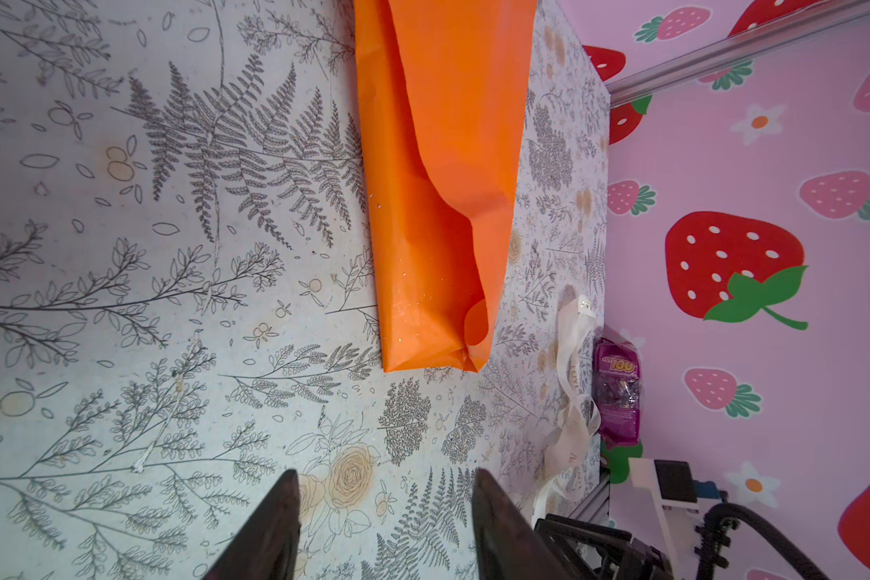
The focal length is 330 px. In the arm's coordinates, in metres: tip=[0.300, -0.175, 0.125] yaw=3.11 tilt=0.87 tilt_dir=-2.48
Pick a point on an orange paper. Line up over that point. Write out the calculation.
Orange paper: at (443, 38)
Where the gripper would land: (239, 404)
Offset right in the image ≈ 0.106 m
Offset up in the image ≈ 0.213 m
Image right, in the arm's axes = (cos(yaw), sin(yaw)) = (cos(3.11), sin(3.11)) = (-1.000, 0.032)
Image up, in the arm's axes = (-sin(yaw), cos(yaw)) = (-0.032, -1.000)
Move = offset right × image right + offset up × image up = 0.106 × (-1.000, 0.032) + 0.213 × (-0.032, -1.000) = (-0.113, -0.210) m
New position = tip + move = (0.300, -0.175) + (-0.113, -0.210) = (0.187, -0.385) m
Length of the move = √((-0.113)² + (-0.210)²) = 0.238 m
Already lined up (within 0.02 m)? 0.238 ≥ 0.02, so no
